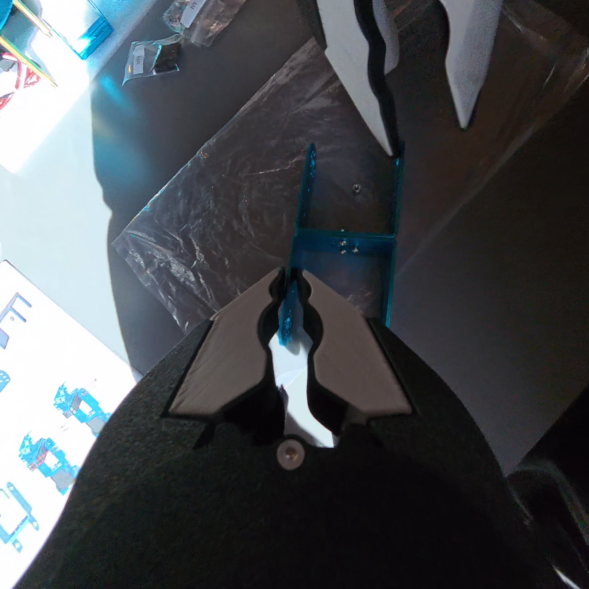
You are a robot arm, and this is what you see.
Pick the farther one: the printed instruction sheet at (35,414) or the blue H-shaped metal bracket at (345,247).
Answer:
printed instruction sheet
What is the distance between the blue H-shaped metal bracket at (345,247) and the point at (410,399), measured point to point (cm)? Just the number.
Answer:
10.1
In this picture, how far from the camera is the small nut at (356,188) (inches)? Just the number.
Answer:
6.5
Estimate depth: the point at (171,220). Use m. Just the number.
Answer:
0.190
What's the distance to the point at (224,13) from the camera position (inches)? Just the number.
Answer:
8.6
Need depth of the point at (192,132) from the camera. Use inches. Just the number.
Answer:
8.0
